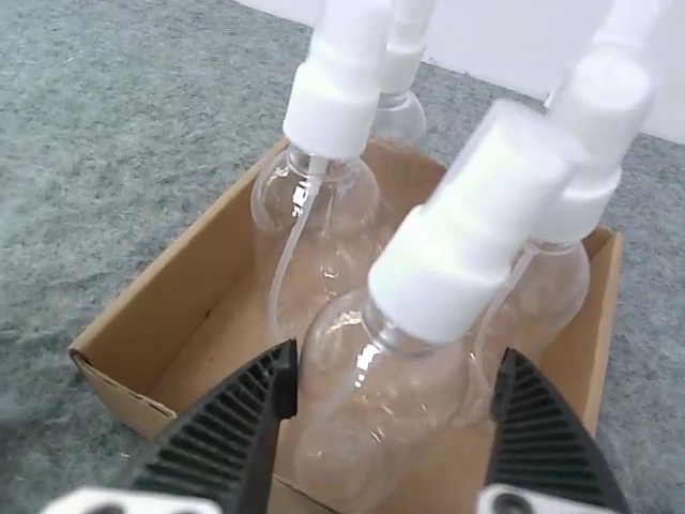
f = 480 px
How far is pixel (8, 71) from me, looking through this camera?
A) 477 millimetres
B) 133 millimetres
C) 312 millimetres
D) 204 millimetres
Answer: C) 312 millimetres
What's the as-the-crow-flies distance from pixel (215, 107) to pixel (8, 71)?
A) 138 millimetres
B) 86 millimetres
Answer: A) 138 millimetres
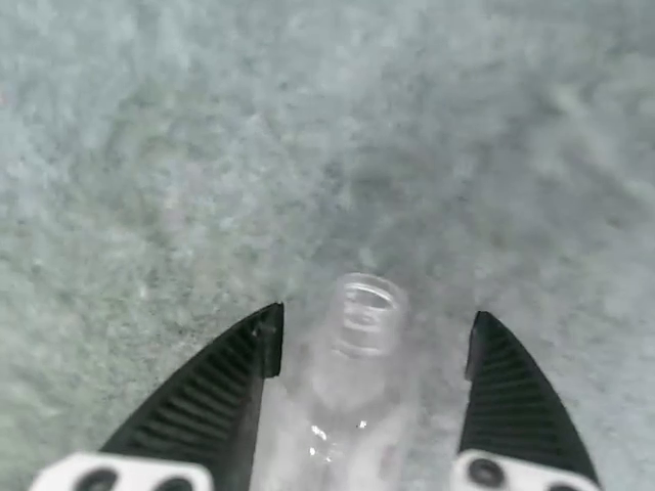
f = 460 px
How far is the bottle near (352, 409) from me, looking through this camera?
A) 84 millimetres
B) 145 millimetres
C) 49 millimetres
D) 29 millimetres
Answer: B) 145 millimetres
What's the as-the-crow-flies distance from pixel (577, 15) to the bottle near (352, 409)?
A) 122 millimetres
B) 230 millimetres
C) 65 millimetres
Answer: A) 122 millimetres
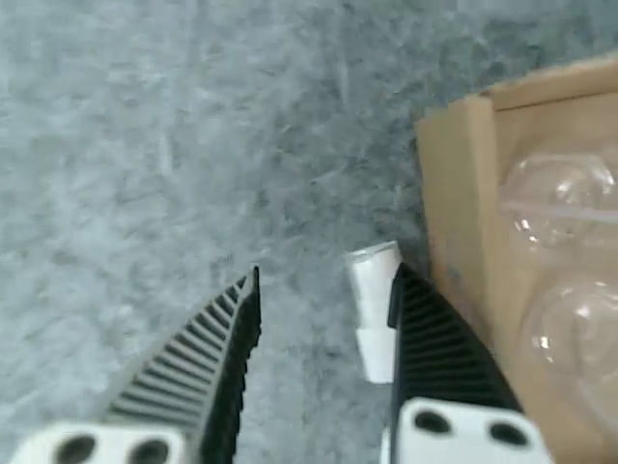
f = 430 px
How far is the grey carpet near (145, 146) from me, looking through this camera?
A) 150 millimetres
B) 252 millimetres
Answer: A) 150 millimetres
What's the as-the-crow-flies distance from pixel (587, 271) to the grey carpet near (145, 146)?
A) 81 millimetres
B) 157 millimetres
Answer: B) 157 millimetres
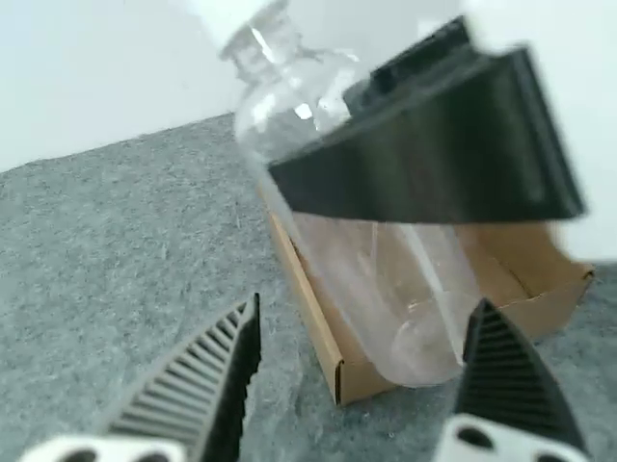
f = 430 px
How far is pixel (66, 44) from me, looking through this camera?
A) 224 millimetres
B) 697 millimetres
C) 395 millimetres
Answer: C) 395 millimetres
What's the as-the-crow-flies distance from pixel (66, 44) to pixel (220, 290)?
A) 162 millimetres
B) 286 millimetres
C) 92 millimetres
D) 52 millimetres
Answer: B) 286 millimetres
